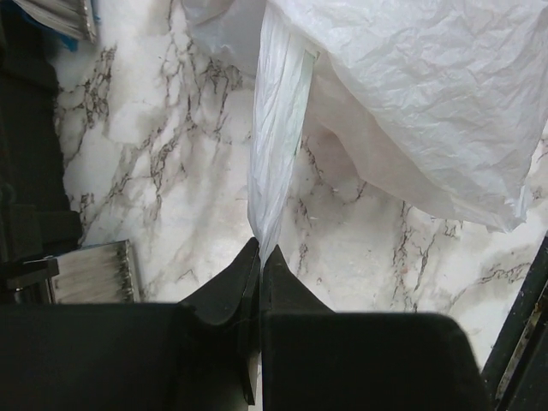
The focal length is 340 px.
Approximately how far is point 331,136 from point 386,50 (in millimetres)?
151

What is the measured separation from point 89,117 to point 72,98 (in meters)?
0.022

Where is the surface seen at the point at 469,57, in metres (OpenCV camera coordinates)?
(0.069, -0.054, 0.118)

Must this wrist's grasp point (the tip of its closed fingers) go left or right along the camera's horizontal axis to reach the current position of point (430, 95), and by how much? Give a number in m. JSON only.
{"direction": "right", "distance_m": 0.063}

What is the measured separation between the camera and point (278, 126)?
0.120m

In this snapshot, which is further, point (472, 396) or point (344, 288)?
point (344, 288)

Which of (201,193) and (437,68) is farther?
(201,193)

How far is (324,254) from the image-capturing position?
0.270 m

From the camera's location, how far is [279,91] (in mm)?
120

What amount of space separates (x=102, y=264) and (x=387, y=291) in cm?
22.1

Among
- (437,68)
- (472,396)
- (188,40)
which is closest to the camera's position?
(472,396)

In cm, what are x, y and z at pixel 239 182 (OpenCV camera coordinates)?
(-3.0, -2.2, 27.1)

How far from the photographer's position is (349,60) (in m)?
0.114

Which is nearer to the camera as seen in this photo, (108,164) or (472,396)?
(472,396)

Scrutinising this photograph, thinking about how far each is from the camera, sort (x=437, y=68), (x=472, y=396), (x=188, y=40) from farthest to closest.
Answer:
(x=188, y=40) → (x=437, y=68) → (x=472, y=396)

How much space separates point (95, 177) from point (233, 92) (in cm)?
13.4

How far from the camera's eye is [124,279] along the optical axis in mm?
263

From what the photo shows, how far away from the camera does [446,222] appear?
0.265 m

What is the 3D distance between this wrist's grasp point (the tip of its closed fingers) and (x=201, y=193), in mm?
139

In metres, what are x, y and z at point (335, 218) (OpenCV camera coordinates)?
(0.047, 0.007, 0.269)

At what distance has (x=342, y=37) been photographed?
113mm

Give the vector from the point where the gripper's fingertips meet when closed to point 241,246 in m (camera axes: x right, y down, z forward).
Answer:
(-0.022, 0.011, 0.124)

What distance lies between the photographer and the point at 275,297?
8.3cm

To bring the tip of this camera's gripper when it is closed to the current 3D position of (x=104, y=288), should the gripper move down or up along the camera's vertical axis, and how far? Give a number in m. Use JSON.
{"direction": "down", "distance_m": 0.040}

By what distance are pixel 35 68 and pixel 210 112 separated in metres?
0.128

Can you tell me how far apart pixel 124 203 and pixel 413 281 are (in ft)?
0.802

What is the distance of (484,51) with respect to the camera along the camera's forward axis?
0.118 meters
